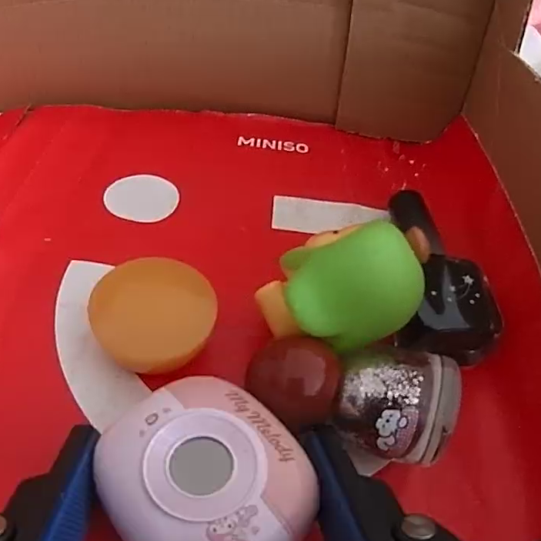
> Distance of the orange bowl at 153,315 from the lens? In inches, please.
Depth: 5.3 in.
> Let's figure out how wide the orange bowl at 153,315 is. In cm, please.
About 3.8 cm.
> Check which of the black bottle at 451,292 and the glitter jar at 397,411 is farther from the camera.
The black bottle lies farther out.
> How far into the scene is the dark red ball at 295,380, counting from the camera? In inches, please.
The dark red ball at 295,380 sits about 4.6 in away.
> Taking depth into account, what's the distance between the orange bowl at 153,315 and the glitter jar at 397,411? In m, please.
Straight line: 0.071 m.
